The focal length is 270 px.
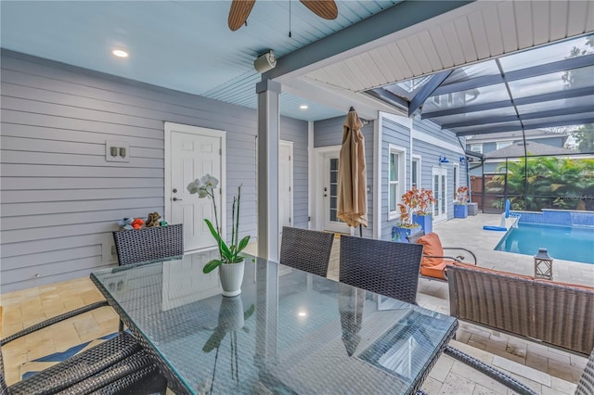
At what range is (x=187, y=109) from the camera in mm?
4395

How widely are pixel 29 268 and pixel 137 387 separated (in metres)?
3.15

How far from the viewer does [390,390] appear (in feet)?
2.44

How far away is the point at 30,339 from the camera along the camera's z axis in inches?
84.6

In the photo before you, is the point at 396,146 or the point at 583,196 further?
the point at 583,196

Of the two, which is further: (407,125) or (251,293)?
(407,125)

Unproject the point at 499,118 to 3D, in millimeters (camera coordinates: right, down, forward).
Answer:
(4988, -1952, 6641)

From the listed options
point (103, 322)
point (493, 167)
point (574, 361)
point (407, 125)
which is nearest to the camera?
point (574, 361)

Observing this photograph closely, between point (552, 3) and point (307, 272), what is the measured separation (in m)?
2.71

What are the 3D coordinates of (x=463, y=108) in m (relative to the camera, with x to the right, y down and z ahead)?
(3.62, -1.95, 5.87)

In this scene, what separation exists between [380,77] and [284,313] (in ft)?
11.0

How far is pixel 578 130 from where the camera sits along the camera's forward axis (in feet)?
28.5

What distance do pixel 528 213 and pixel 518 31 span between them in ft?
31.1

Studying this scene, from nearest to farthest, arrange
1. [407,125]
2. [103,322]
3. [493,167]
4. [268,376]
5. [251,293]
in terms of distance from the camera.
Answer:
1. [268,376]
2. [251,293]
3. [103,322]
4. [407,125]
5. [493,167]

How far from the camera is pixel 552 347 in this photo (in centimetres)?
169

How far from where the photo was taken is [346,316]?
46.1 inches

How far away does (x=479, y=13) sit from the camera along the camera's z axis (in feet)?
7.43

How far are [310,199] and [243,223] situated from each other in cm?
187

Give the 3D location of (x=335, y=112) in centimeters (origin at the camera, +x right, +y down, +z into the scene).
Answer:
(79, -174, 552)

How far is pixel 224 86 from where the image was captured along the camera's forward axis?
4.09 meters

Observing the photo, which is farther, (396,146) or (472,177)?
(472,177)

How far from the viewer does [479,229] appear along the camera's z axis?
25.4 feet

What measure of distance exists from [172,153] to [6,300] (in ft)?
8.22
